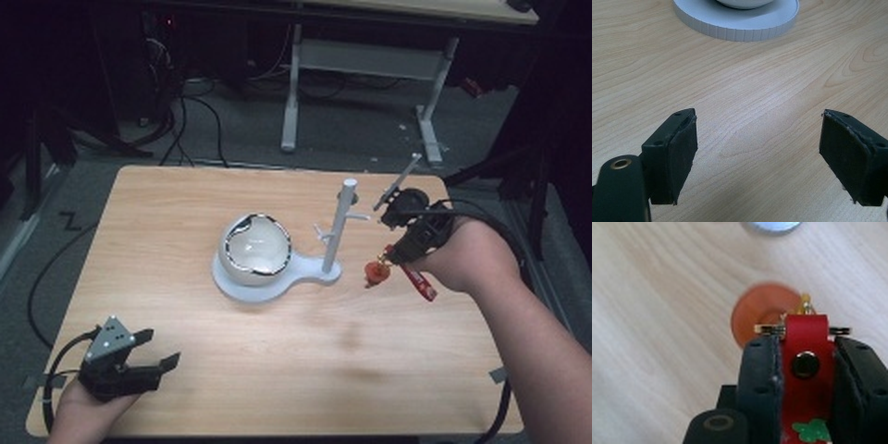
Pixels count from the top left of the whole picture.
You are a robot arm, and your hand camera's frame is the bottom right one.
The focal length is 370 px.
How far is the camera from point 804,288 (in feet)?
1.024

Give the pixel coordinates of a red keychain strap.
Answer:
(804,406)

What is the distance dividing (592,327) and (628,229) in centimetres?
8.2

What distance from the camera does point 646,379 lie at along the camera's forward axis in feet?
1.002

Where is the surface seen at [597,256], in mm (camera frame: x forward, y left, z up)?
(301, 110, 59)

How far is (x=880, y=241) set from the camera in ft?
1.039

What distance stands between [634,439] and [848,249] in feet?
0.794

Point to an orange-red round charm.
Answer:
[759, 320]

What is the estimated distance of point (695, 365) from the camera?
0.307m

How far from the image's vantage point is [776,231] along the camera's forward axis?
0.298m

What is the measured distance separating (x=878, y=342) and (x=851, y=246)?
8.8 cm

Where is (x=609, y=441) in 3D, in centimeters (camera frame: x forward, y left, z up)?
(30.5, 10.6, -8.9)

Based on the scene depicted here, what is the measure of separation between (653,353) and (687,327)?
0.114 ft

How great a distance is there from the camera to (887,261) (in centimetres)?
31.7

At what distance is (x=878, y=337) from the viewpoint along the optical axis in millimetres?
318

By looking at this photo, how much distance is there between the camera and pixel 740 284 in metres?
0.308
